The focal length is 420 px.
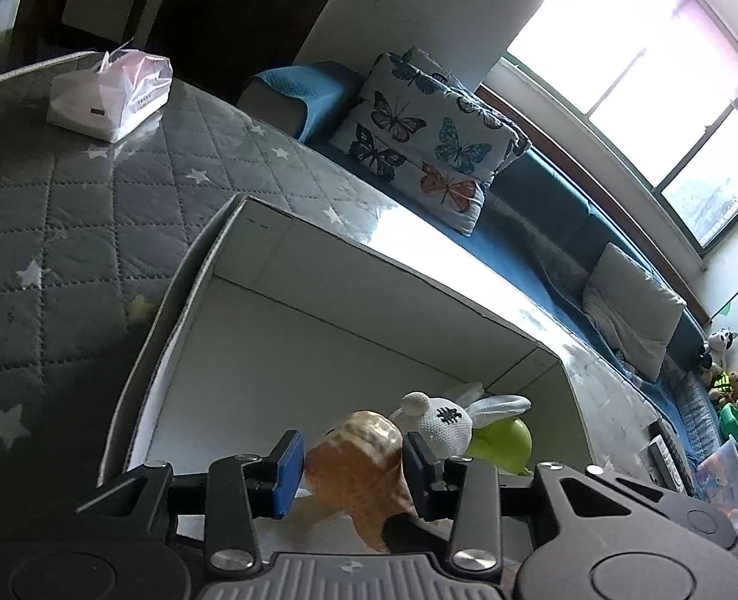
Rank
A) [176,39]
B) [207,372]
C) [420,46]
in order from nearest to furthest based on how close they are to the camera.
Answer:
[207,372], [420,46], [176,39]

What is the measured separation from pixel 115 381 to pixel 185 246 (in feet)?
0.41

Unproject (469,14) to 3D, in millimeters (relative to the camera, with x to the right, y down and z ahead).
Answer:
(448, -1265, 1476)

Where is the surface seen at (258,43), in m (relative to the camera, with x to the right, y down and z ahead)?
(-0.557, -1.360, 1.822)

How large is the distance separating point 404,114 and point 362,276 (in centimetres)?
135.3

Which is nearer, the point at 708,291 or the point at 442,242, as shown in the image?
the point at 442,242

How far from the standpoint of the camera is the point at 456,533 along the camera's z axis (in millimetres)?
67

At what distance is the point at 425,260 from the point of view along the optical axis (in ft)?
1.50

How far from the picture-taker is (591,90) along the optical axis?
2.10 m

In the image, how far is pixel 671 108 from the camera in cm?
198.5

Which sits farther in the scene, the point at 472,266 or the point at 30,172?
the point at 472,266

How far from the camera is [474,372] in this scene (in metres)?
0.33

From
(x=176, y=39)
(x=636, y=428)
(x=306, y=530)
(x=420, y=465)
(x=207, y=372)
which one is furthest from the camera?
(x=176, y=39)

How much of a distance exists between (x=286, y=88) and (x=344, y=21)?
86.7 centimetres

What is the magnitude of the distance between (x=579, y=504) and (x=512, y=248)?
1.75 m

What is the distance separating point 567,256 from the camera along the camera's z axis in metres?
1.81

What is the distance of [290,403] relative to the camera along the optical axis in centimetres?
23.6

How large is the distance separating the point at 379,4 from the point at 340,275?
1814mm

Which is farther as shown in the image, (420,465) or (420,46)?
(420,46)

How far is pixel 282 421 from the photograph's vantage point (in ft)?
0.74

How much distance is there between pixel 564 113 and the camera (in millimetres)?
2101

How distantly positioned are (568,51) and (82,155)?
267.7cm

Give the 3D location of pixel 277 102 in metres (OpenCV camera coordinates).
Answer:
(-0.248, -0.558, 1.053)
